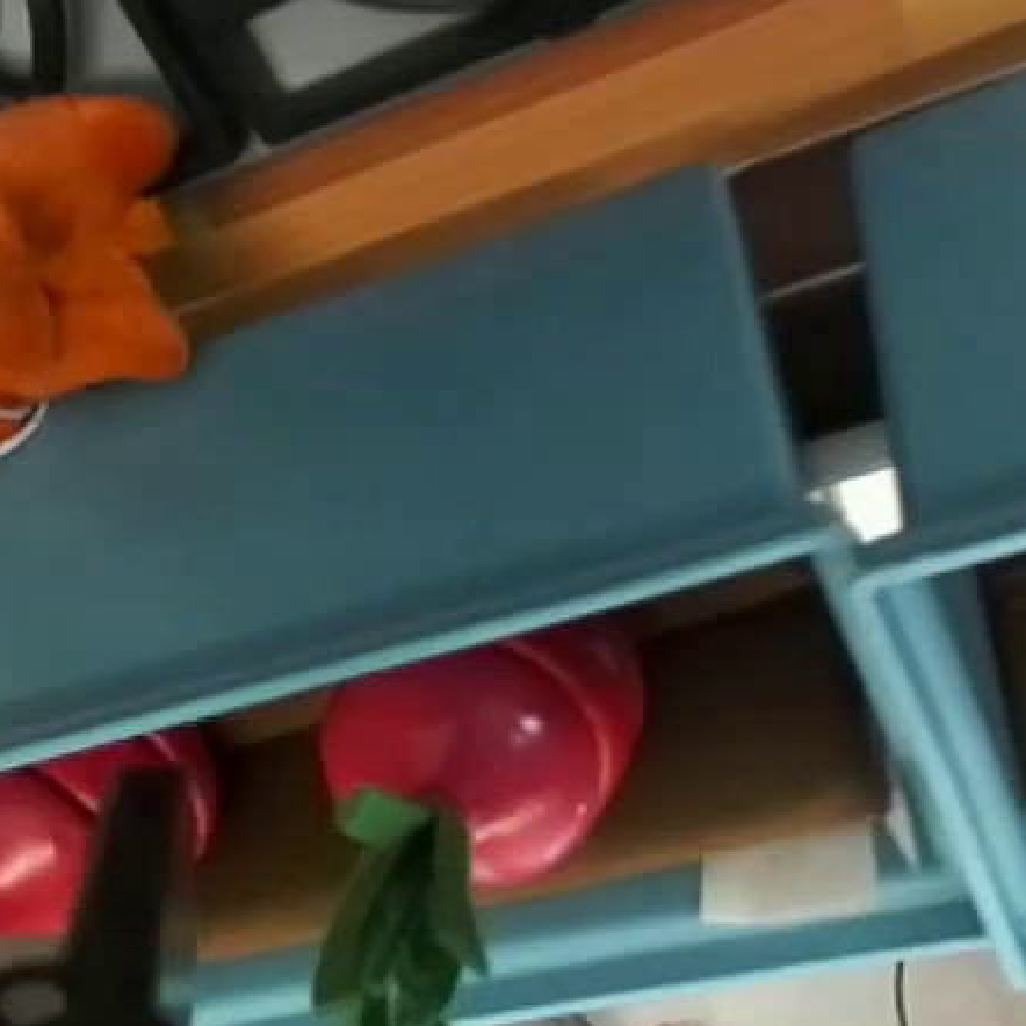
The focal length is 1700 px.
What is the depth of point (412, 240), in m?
0.385
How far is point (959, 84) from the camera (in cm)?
34.6
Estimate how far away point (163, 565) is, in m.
0.297
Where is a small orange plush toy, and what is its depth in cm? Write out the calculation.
Position in the image: (47, 221)
Edge pixels: (28, 104), (45, 400)
Size in the image = sqrt((45 - 28)^2 + (400 - 104)^2) = 296 px
Real size ≈ 5.6 cm
Depth = focal length * real size / size in the image = 1700 * 5.6 / 296 = 32.2 cm
